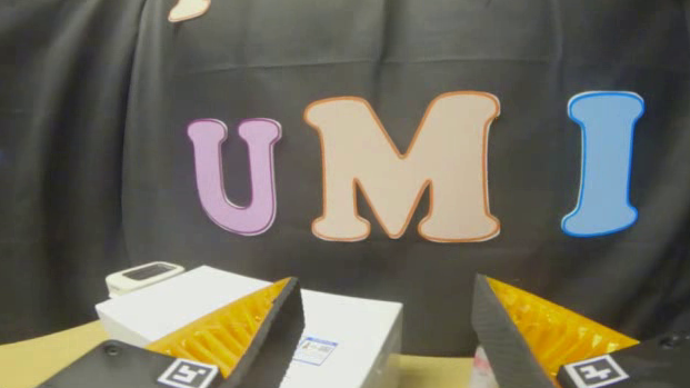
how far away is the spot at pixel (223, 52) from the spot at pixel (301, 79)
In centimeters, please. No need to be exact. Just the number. 24
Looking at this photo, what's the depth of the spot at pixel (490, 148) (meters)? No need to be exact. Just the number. 0.57
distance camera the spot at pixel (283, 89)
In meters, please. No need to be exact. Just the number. 0.69
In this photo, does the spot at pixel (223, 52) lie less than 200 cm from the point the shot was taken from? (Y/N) Y
